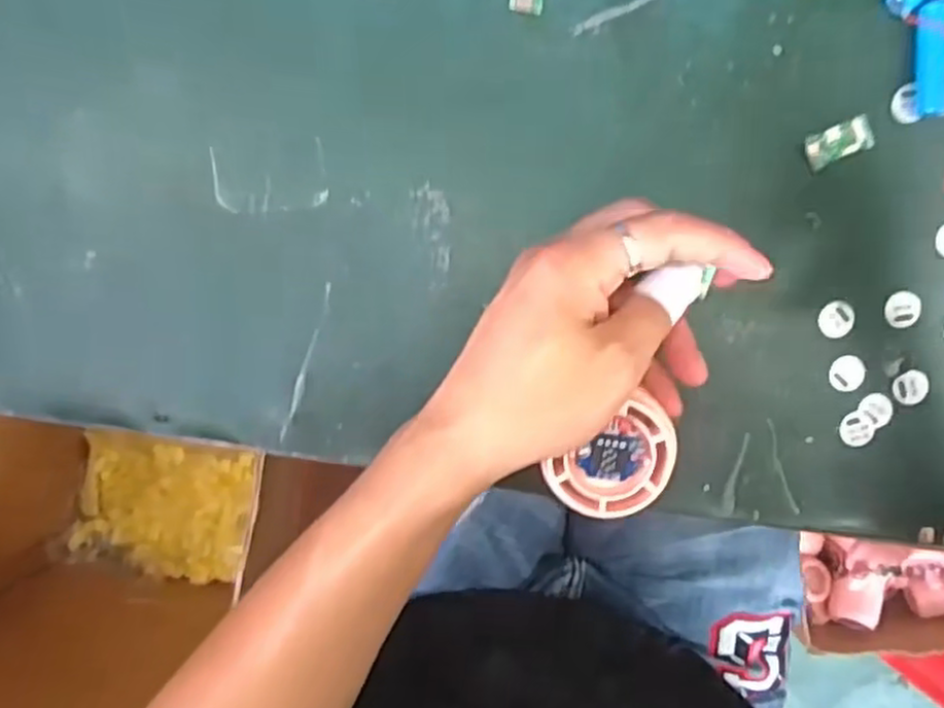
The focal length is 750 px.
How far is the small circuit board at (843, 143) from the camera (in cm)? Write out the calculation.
Endpoints: (804, 157), (871, 128)
Physical span ≈ 3.5 cm
Span in pixels = sqrt((871 - 804)^2 + (157 - 128)^2) = 73 px
Distance = focal length * physical span / span in pixels = 750 * 3.5 / 73 = 36.0 cm
